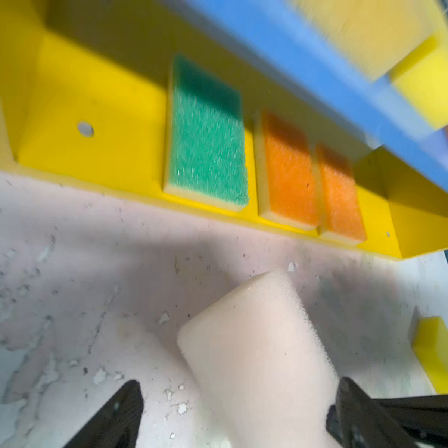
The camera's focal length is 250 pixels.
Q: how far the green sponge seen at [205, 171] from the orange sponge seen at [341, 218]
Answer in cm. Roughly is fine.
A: 18 cm
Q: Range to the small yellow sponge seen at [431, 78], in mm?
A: 140 mm
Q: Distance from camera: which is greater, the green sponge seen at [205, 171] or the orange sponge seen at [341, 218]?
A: the orange sponge
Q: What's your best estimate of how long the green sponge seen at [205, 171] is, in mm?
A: 114 mm
